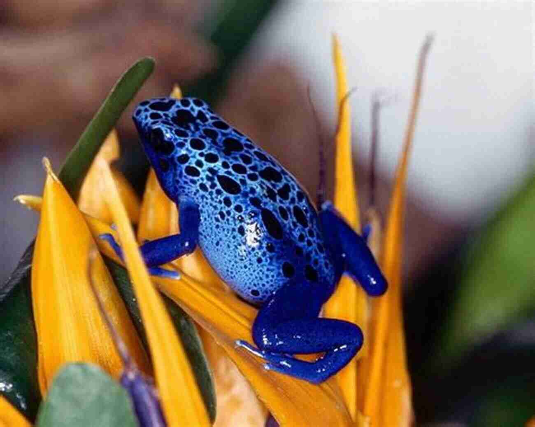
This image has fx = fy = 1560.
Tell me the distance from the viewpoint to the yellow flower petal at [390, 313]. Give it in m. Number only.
0.264
